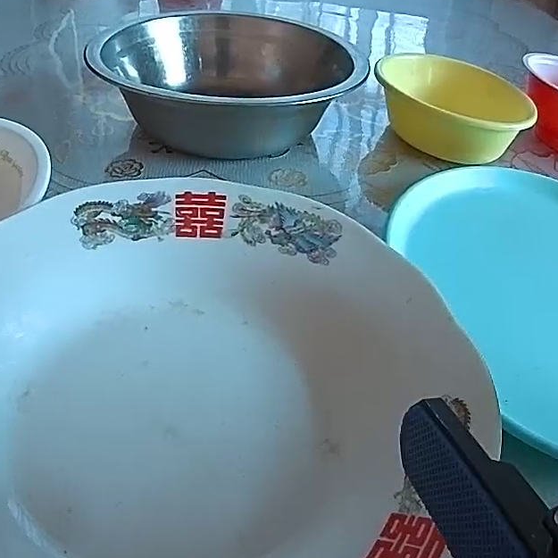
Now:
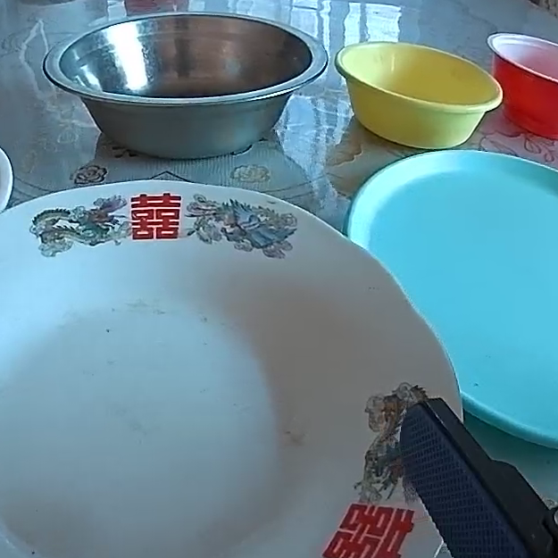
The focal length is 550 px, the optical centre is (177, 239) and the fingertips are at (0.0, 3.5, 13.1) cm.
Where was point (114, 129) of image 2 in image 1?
[153, 123]
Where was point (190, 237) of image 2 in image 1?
[234, 238]
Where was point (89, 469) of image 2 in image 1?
[124, 469]
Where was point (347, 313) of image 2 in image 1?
[389, 323]
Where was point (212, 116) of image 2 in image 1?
[252, 117]
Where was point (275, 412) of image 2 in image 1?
[313, 420]
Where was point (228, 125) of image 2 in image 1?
[267, 127]
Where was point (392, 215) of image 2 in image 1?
[428, 228]
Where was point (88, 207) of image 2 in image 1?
[131, 201]
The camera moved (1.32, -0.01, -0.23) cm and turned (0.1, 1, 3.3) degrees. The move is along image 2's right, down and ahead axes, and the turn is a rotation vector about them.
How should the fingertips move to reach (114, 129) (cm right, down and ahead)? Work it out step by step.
Same point in image 1: (153, 123)
Lens distortion: small
Corrected for the turn = (153, 123) rotated by (-0.1, -1, -3.3) degrees = (137, 126)
Parallax in x = 137 - 114 = 23 px
Pixels from centre = 137 - 177 = -40 px
Depth = (focal length * move right - pixels from centre * move ahead) / parallax = (550 * 1.32 - (-40) * (-0.23)) / 23 = (726 - 9.2) / 23 = 716.8 / 23 = 31.2 cm
Right of the camera ≈ -3.6 cm
Down from the camera ≈ -6.4 cm
From the fingertips = (right, down, depth) - fingertips = (-3.6, -6.4, 31.2) - (0.0, 3.5, 13.1) = (-3.6, -9.9, 18.1) cm
Between the fingers? no
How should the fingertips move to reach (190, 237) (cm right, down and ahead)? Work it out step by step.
Same point in image 1: (234, 238)
Lens distortion: small
Corrected for the turn = (234, 238) rotated by (-0.1, -1, -3.3) degrees = (224, 236)
Parallax in x = 224 - 190 = 34 px
Pixels from centre = 224 - 177 = 47 px
Depth = (focal length * move right - pixels from centre * move ahead) / parallax = (550 * 1.32 - 47 * (-0.23)) / 34 = (726 - (-10.81)) / 34 = 736.81 / 34 = 21.7 cm
Right of the camera = (x - centre x) * depth / focal length = (190 - 177) * 21.7 / 550 = 0.5 cm
Down from the camera = (y - centre y) * depth / focal length = (237 - 239) * 21.7 / 550 = -0.1 cm
From the fingertips = (right, down, depth) - fingertips = (0.5, -0.1, 21.7) - (0.0, 3.5, 13.1) = (0.5, -3.6, 8.6) cm
Between the fingers? no
